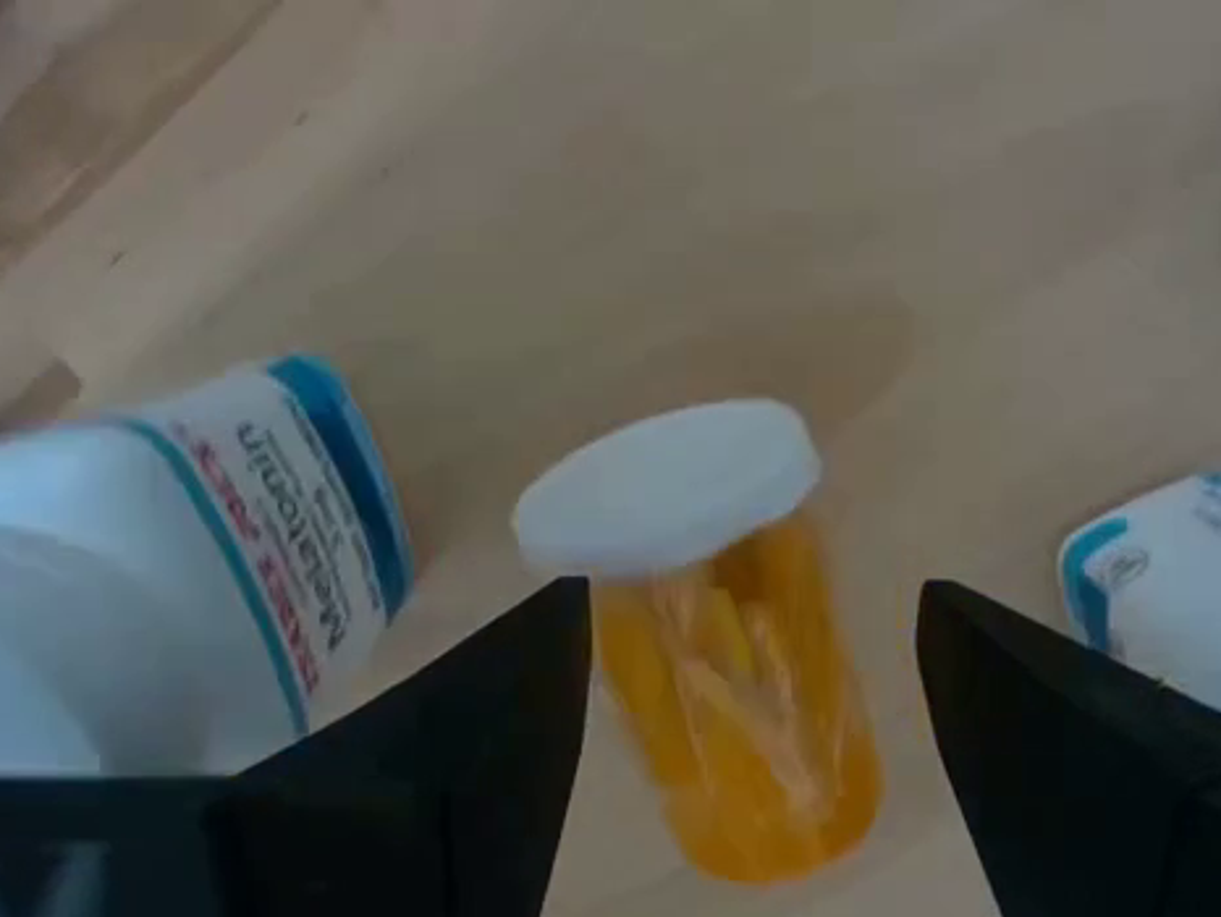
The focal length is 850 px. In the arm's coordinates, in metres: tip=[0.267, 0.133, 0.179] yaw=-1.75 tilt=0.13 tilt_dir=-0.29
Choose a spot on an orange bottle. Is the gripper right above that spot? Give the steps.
Orange bottle: at (727, 669)
Going straight down, the gripper lands at: (764, 603)
Offset right in the picture ≈ -0.004 m
Offset up in the picture ≈ -0.009 m
Picture right, in the arm's axes = (cos(yaw), sin(yaw)) = (cos(-1.75), sin(-1.75)) = (-0.178, -0.984)
Picture up, in the arm's axes = (-sin(yaw), cos(yaw)) = (0.984, -0.178)
Move = offset right × picture right + offset up × picture up = -0.004 × (-0.178, -0.984) + (-0.009) × (0.984, -0.178) = (-0.008, 0.006) m
Goal = tip + move = (0.267, 0.133) + (-0.008, 0.006) = (0.259, 0.139) m
Distance to move = √((-0.008)² + 0.006²) = 0.010 m
Lined up (within 0.02 m)? 0.010 < 0.02, so yes
